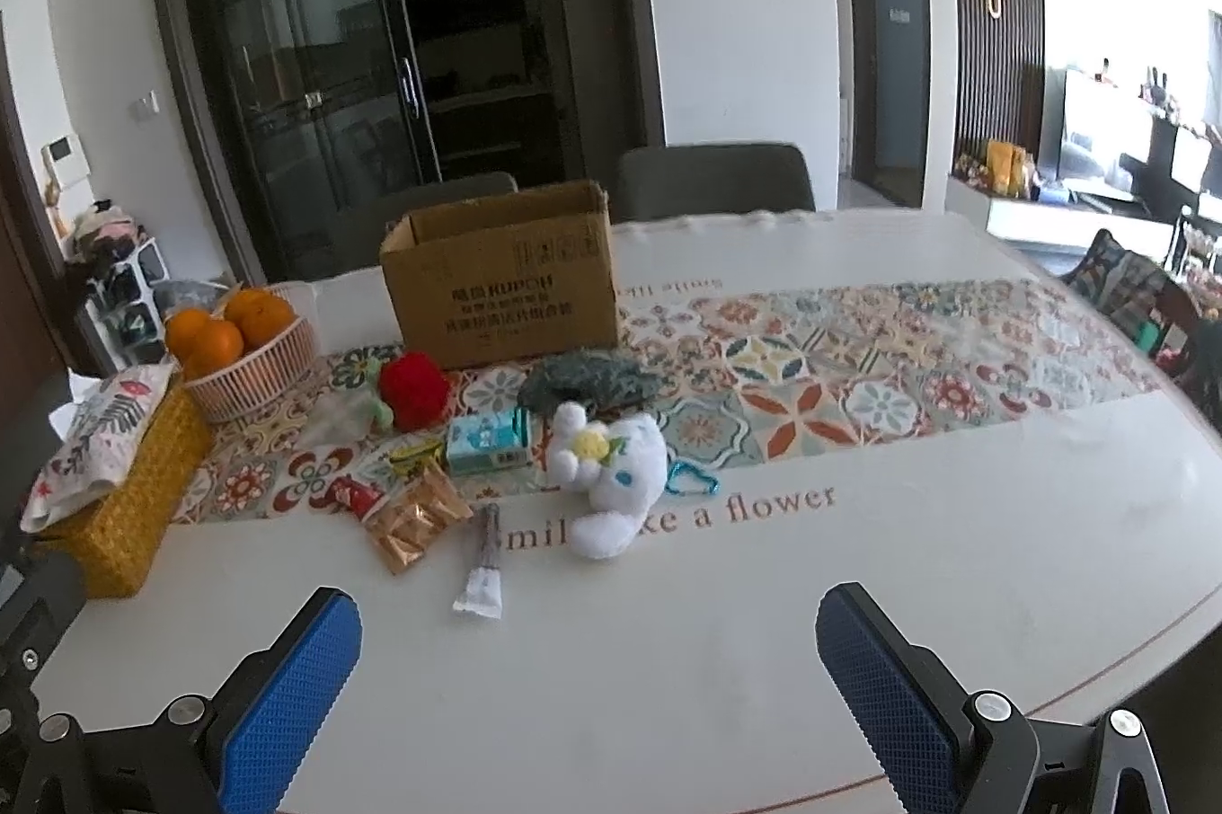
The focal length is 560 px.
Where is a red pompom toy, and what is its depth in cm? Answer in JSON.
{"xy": [415, 392], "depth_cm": 50.9}
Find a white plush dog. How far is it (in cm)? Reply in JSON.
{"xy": [611, 473], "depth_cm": 39.2}
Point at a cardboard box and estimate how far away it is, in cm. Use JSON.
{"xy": [500, 288], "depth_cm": 54.7}
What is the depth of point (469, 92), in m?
3.035
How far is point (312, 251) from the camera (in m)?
1.812
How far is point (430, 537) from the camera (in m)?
0.421
